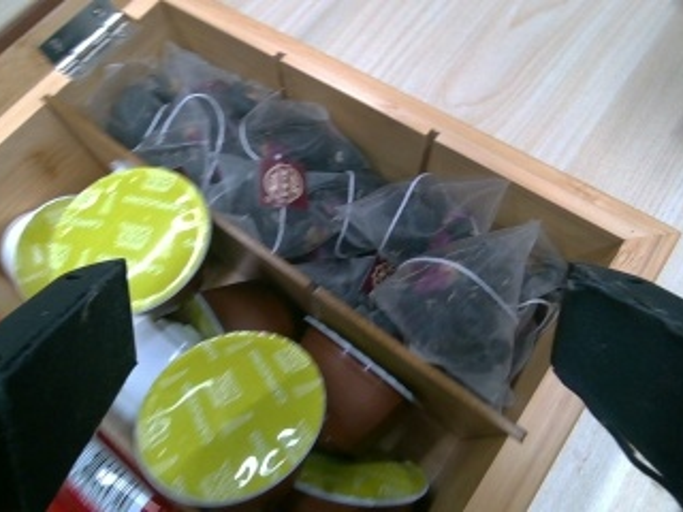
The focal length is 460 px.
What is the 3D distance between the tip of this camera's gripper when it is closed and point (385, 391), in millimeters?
51

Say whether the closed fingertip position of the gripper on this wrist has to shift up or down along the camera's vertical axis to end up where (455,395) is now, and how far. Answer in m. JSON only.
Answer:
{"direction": "down", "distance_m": 0.032}

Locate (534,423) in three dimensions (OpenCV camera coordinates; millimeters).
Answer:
(51, 44, 127)

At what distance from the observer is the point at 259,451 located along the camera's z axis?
115 mm

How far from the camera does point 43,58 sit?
18.2 cm

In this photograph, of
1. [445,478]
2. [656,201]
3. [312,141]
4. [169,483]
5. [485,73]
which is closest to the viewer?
[169,483]

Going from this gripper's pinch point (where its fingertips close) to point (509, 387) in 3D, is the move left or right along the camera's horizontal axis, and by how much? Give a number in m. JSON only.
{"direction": "right", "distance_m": 0.049}

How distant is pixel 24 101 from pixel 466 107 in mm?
214

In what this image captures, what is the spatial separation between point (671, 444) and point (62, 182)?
0.230 m

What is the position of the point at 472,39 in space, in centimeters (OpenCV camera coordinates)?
(7.6, -12.7, 27.8)

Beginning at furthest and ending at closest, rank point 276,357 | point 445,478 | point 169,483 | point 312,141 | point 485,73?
point 485,73 > point 312,141 > point 445,478 > point 276,357 > point 169,483

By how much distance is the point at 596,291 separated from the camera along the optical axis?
0.274 ft

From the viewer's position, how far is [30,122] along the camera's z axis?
0.178 meters

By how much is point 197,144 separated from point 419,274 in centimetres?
10.4

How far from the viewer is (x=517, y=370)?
0.511ft

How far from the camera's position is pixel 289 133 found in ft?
0.594

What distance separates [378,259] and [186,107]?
0.327 ft

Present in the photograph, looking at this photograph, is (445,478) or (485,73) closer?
(445,478)

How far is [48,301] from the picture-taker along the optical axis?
0.070m

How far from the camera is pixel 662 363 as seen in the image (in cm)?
7.2

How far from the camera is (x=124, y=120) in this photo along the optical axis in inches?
7.45

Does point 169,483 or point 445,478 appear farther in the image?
point 445,478

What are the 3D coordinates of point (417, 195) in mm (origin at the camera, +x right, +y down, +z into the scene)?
(26, -21, 163)

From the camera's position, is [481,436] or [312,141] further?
[312,141]

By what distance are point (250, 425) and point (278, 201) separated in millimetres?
83

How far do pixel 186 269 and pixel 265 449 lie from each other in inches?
2.23

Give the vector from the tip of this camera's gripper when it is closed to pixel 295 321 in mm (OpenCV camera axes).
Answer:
(-17, 18, 58)
